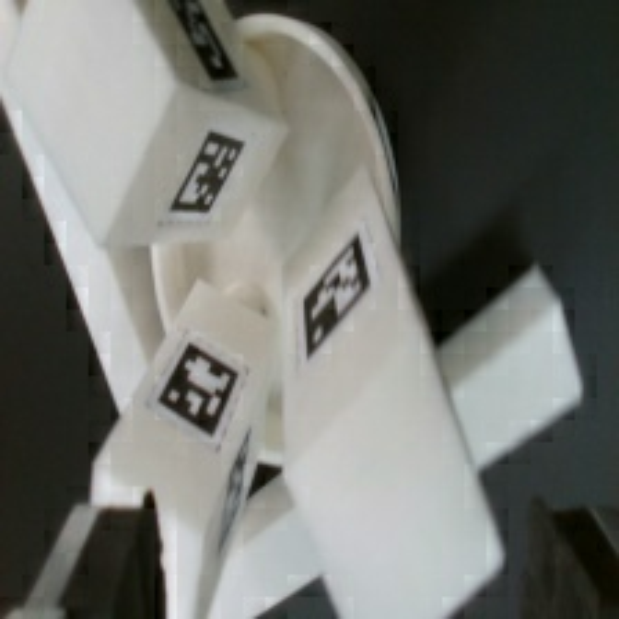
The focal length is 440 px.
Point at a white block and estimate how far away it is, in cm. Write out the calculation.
Pixel: (377, 460)
Edges: (286, 434), (440, 381)
Apparent size = √((440 − 286)² + (434 − 381)²) = 163 px
Real size ≈ 3.5 cm
Depth = focal length × real size / apparent size = 440 × 3.5 / 163 = 9.4 cm
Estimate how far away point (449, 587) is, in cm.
9.5
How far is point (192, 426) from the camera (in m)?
0.141
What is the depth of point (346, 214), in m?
0.136
